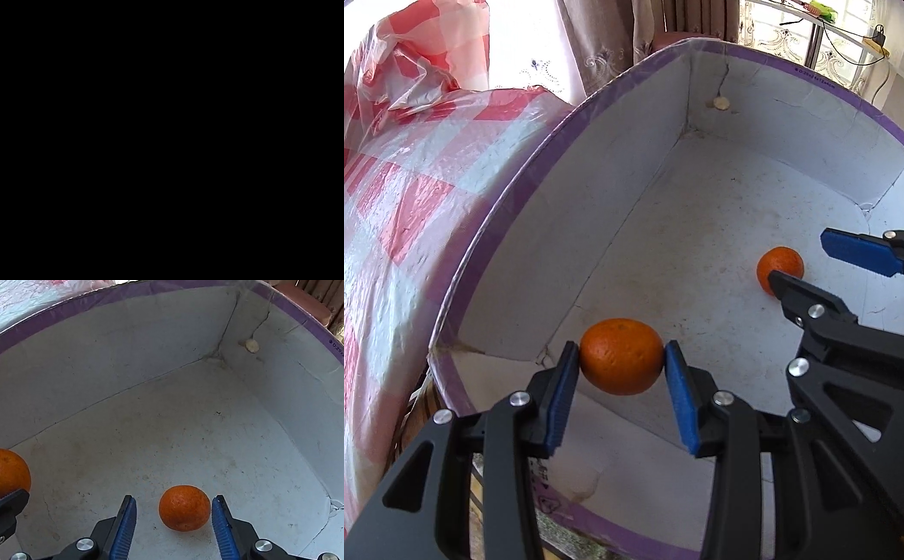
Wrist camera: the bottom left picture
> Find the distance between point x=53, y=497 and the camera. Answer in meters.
0.168 meters
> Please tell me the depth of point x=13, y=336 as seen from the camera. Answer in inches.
4.6 inches
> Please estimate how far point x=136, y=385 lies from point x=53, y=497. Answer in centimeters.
13.9 centimeters
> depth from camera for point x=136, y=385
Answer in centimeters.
23.7 centimeters
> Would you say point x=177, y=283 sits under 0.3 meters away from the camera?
Yep
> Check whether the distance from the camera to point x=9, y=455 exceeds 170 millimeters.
Nope
